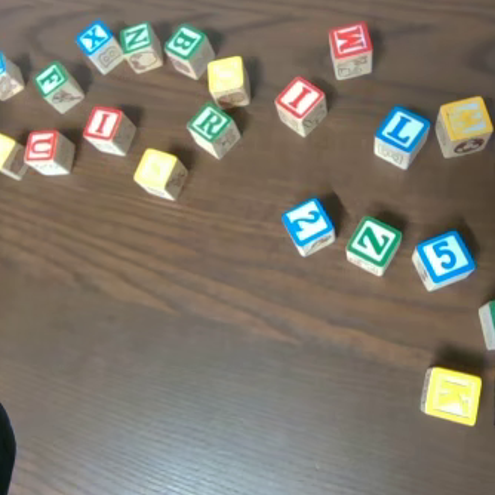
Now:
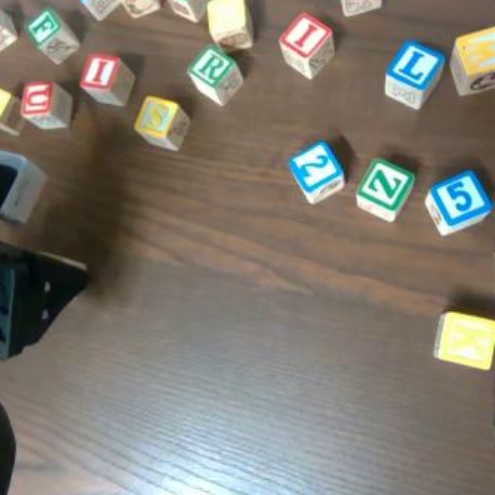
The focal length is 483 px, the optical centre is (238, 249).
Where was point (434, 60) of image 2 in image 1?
[421, 125]
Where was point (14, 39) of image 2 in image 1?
[20, 88]
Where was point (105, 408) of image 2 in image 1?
[94, 455]
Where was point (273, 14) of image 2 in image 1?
[269, 74]
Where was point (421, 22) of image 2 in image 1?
[408, 88]
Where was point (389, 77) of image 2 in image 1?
[377, 139]
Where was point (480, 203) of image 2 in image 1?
[464, 262]
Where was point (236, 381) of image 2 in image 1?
[226, 431]
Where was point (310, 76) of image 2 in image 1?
[304, 134]
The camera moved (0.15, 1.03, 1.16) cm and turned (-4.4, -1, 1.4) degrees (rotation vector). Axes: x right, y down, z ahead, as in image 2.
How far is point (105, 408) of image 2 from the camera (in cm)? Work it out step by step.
Same point in image 1: (94, 455)
Lens distortion: small
With the camera's turn undone = (94, 455) rotated by (4.4, 1, -1.4) degrees = (112, 415)
Parallax in x = 112 - 105 = 7 px, too small to triangulate
Depth ≈ 38.4 cm
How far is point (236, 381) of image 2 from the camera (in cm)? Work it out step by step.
Same point in image 1: (226, 431)
Lens distortion: small
With the camera's turn undone = (226, 431) rotated by (4.4, 1, -1.4) degrees = (239, 390)
Parallax in y = 390 - 381 = 9 px, too small to triangulate
Depth ≈ 36.0 cm
